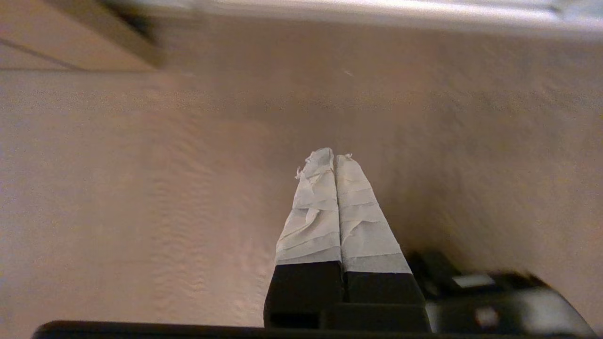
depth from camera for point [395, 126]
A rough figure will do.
around 27 inches
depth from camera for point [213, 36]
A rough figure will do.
around 24 inches
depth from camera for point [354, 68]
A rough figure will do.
around 26 inches
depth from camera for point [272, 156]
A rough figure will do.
around 26 inches
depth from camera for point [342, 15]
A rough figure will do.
around 25 inches
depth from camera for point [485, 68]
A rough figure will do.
around 28 inches
